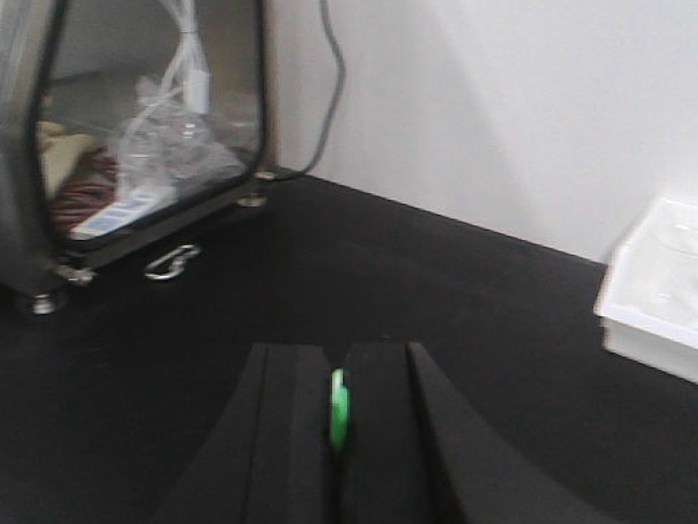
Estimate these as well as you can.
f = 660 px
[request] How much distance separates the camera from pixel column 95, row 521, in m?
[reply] 0.525 m
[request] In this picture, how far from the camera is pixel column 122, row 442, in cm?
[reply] 59.8 cm
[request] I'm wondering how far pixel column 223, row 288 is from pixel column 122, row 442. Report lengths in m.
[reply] 0.267 m
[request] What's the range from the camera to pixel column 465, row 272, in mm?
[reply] 892 mm
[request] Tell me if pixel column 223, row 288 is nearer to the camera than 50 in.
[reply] yes
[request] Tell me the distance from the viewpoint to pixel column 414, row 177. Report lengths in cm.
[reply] 105.8 cm
